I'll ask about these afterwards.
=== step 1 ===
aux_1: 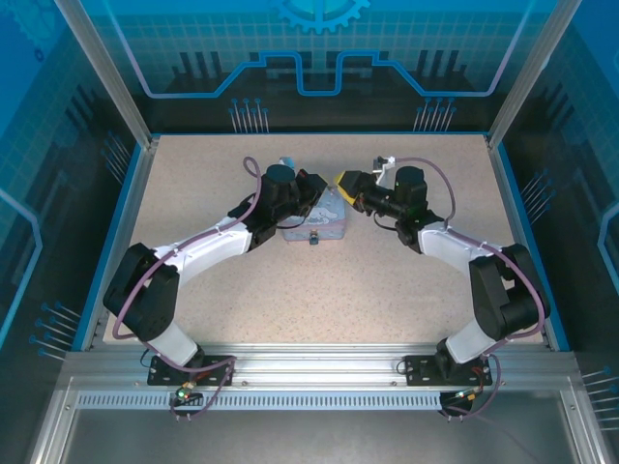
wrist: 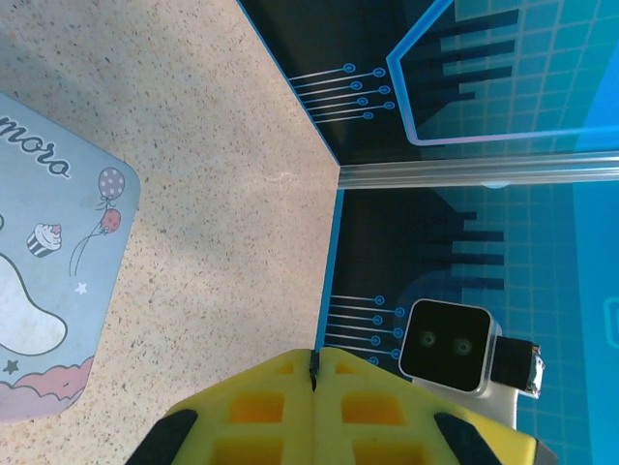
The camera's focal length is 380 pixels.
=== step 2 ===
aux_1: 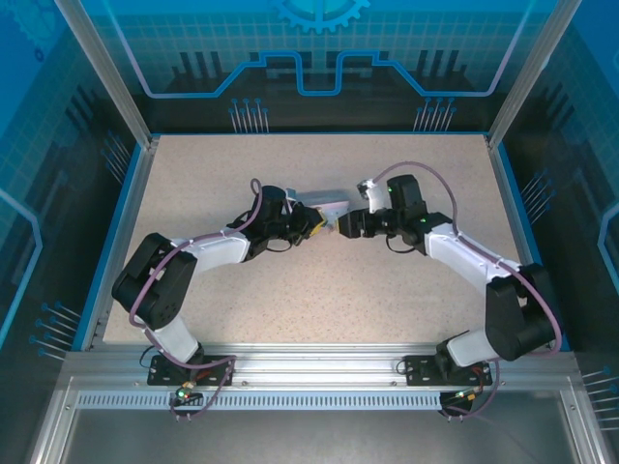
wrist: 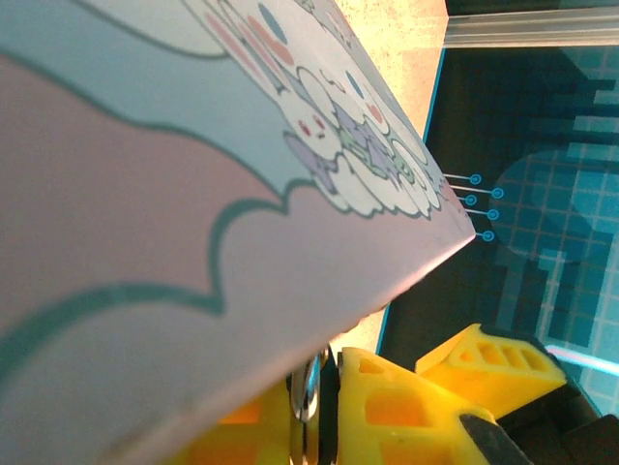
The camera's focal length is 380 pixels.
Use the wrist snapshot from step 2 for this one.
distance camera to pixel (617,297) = 54.9 cm
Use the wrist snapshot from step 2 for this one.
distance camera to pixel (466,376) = 14.7 cm
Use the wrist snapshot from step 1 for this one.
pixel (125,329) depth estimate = 29.5 cm
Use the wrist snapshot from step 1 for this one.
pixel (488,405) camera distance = 17.0 cm
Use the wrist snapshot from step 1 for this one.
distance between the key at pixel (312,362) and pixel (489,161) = 71.2 cm
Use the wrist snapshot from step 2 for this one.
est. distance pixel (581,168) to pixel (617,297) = 20.0 cm
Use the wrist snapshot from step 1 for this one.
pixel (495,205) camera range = 68.7 cm
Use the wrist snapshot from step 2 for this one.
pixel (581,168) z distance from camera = 58.3 cm
